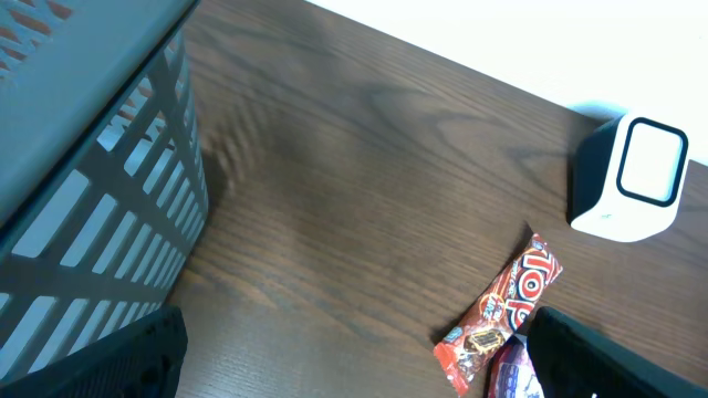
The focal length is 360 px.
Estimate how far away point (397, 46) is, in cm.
44.8
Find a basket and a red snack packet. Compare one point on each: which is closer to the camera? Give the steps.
Basket: pixel (104, 194), depth ≈ 12.2 cm
Red snack packet: pixel (502, 307), depth ≈ 34.7 cm
Comparison: 12.2 < 34.7
Closer to the camera: basket
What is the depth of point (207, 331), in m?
0.31
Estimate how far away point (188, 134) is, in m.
0.18
